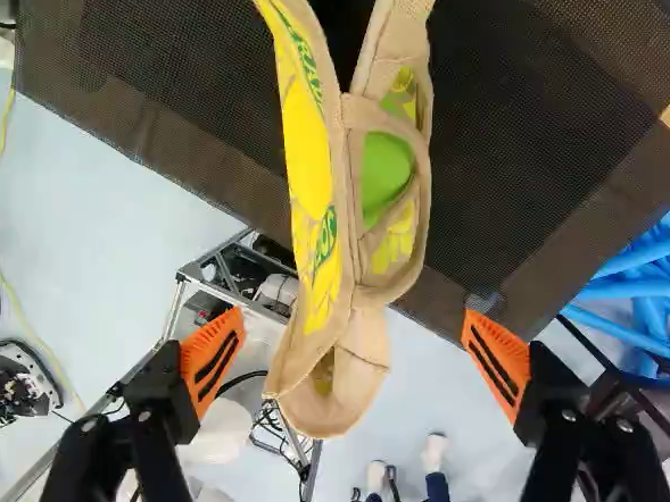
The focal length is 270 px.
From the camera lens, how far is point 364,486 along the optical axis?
5.969 feet

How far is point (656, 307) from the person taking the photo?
37.13 inches

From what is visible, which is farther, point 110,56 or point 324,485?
point 324,485

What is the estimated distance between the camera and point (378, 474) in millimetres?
1671

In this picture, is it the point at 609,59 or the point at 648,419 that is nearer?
the point at 609,59

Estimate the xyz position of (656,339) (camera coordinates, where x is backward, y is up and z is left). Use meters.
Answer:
(-0.972, -0.359, -1.311)

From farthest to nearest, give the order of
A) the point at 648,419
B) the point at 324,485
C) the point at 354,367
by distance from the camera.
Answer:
the point at 324,485
the point at 648,419
the point at 354,367

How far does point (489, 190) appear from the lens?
450 mm

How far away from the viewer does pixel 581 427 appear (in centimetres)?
9.2

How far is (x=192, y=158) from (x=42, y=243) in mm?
1522

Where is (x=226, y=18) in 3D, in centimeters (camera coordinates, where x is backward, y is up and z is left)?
(-41.7, 34.7, 16.1)

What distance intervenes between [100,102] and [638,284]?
1.633 m

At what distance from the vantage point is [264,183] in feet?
1.617

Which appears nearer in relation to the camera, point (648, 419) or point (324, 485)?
point (648, 419)

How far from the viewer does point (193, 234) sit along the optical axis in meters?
1.286

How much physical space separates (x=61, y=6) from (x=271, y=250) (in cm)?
71.0

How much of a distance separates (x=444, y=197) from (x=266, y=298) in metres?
0.543

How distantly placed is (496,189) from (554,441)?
447 millimetres

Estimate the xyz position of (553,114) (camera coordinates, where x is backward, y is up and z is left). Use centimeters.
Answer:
(-39.9, 21.4, -33.9)

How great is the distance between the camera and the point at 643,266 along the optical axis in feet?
3.043

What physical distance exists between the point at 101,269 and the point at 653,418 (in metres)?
2.250

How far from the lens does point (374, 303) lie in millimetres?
228

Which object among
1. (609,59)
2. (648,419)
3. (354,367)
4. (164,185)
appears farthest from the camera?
(164,185)
